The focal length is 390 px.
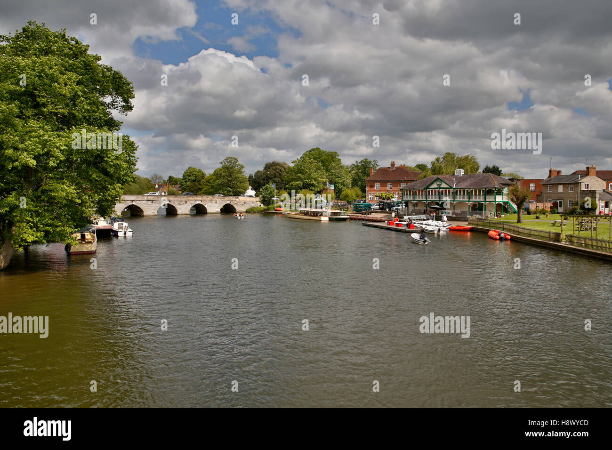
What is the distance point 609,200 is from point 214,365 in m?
86.8

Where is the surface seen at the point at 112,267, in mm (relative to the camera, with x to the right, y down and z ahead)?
(-17523, 3863, 35062)

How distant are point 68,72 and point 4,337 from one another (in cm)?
2030

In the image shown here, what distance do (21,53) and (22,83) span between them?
15.2 ft

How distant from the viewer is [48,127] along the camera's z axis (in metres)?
26.8

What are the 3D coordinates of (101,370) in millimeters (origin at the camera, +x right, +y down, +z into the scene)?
(-8018, 5711, 15156)

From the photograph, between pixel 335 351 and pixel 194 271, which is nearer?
pixel 335 351

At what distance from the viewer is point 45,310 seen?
22172 mm

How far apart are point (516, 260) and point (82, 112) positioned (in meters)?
41.2

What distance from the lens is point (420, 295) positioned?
26219mm

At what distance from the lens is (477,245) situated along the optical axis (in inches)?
1993

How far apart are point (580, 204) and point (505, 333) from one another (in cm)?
7204

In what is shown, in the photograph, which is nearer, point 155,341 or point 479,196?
point 155,341

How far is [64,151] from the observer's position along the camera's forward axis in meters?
28.2

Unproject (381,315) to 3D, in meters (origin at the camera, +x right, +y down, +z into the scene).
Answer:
(4.29, 5.15, 22.09)

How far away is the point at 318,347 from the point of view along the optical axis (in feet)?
57.6

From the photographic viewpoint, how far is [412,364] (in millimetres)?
15953

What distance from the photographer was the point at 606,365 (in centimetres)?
1581

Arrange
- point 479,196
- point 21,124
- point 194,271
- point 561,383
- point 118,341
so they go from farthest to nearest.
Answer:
point 479,196
point 194,271
point 21,124
point 118,341
point 561,383

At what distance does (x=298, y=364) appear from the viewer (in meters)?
15.9

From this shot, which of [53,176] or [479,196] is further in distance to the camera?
[479,196]

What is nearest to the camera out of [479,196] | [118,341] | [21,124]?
[118,341]

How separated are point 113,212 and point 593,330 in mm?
40755
